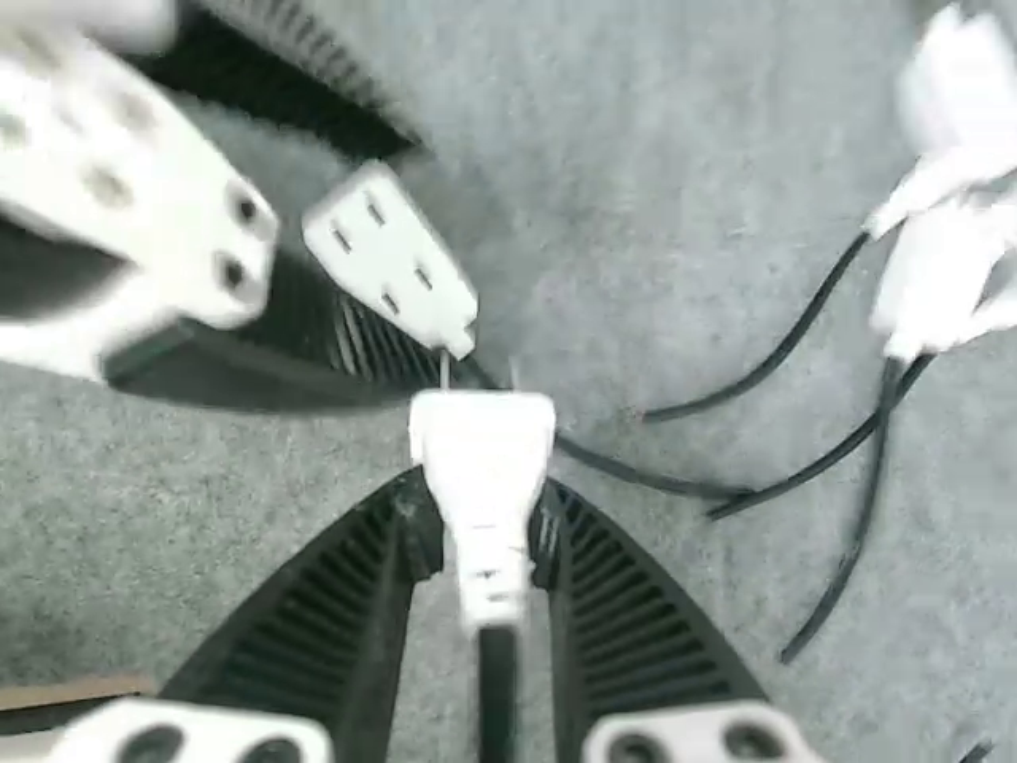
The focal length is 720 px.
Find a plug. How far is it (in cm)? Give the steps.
Position in the image: (482, 445)
Edges: (482, 391), (482, 627)
Size in the image = 627 − 391 = 236 px
Actual size ≈ 4.2 cm
Depth = focal length × actual size / size in the image = 720 × 4.2 / 236 = 12.8 cm
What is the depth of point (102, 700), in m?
0.21
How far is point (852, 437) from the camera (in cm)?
28.6
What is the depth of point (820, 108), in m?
0.28
